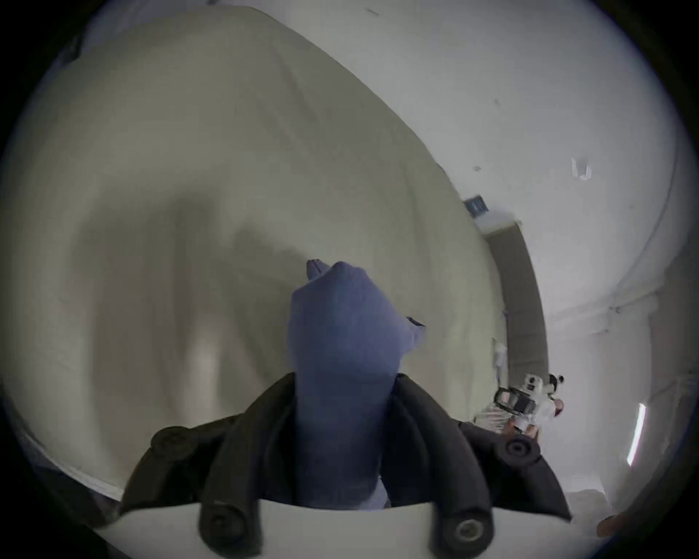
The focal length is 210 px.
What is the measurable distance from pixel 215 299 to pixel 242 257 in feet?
0.13

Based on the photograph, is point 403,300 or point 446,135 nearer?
point 403,300

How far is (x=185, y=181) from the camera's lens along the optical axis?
0.12 m

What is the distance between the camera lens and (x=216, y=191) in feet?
0.47

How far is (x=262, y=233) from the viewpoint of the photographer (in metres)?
0.17

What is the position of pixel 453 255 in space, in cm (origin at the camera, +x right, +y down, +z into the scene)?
(30.3, -7.4, 55.4)

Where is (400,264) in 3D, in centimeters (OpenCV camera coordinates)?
(7.9, -2.6, 31.5)

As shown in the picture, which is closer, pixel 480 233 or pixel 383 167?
pixel 383 167

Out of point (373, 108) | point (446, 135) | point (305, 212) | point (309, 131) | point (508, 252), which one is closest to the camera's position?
point (305, 212)

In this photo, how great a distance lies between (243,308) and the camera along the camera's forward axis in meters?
0.14

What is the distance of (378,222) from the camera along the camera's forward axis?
298 mm

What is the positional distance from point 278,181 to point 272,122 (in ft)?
0.32

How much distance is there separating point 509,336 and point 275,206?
4.573 feet

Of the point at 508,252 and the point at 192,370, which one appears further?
the point at 508,252

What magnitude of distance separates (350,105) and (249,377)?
21.23 inches

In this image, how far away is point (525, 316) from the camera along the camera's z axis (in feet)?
3.17

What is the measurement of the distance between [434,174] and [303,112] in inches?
26.30

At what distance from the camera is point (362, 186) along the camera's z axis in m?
0.29

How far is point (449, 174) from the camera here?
1.01 meters

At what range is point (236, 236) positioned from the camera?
148 mm

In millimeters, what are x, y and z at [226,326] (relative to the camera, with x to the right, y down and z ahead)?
(-89, 33, 129)

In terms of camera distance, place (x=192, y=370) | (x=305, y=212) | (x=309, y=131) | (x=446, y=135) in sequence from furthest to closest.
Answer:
(x=446, y=135) → (x=309, y=131) → (x=305, y=212) → (x=192, y=370)

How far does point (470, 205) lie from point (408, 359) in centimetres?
134.8
